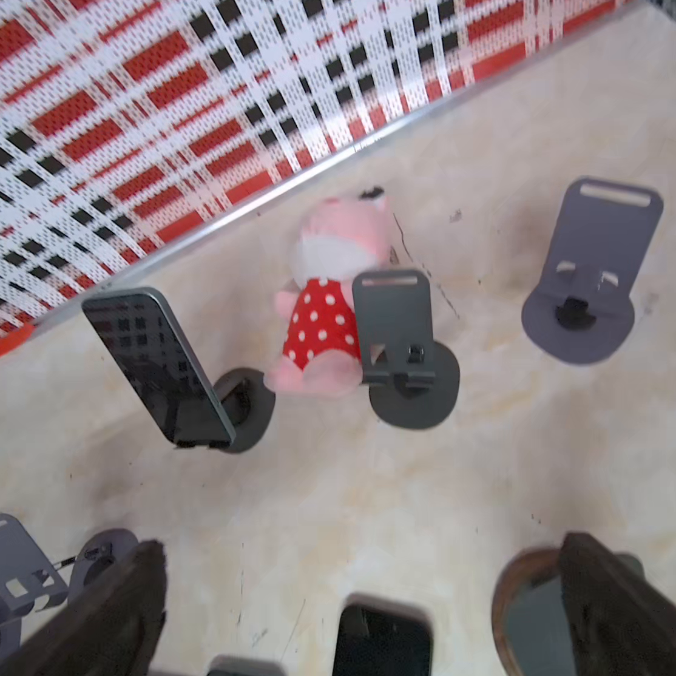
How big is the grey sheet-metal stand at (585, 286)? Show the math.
Actual size ≈ 13.7 cm
Opposite edges: (566, 362), (612, 182)
Size in the image = √((612 - 566)² + (362 - 182)²) = 186 px
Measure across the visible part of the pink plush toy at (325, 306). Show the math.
Actual size ≈ 16.7 cm
Opposite edges: (307, 393), (349, 200)
Size in the image = √((349 - 307)² + (393 - 200)²) = 198 px
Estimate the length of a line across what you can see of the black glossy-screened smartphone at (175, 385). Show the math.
Actual size ≈ 14.7 cm
Opposite edges: (115, 292), (215, 447)
Size in the image = √((215 - 115)² + (447 - 292)²) = 184 px
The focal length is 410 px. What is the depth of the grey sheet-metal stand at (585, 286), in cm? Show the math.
Distance from the camera = focal length · actual size / size in the image = 410 · 13.7 / 186 = 30.2 cm
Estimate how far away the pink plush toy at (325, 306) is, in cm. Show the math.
Distance from the camera = focal length · actual size / size in the image = 410 · 16.7 / 198 = 34.6 cm
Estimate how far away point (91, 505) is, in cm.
42.8
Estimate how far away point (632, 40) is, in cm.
44.9
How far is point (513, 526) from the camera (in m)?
0.306
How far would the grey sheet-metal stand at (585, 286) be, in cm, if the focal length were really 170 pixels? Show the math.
Distance from the camera = focal length · actual size / size in the image = 170 · 13.7 / 186 = 12.5 cm
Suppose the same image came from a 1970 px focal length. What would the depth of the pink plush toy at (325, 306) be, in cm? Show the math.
Distance from the camera = focal length · actual size / size in the image = 1970 · 16.7 / 198 = 166.2 cm
